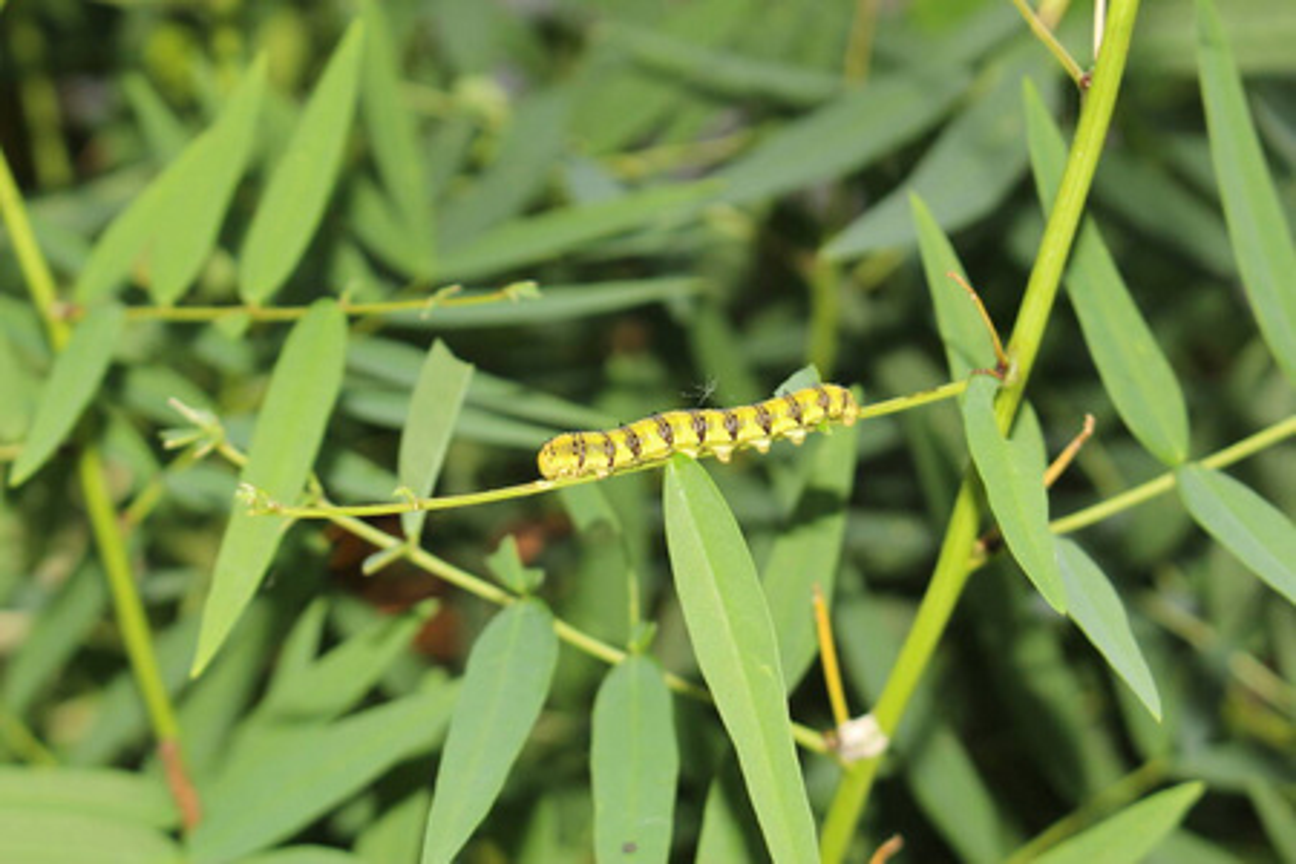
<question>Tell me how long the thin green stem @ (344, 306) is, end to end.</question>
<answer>Approximately 54 mm.</answer>
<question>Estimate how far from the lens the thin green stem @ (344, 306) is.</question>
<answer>Approximately 258 mm.</answer>
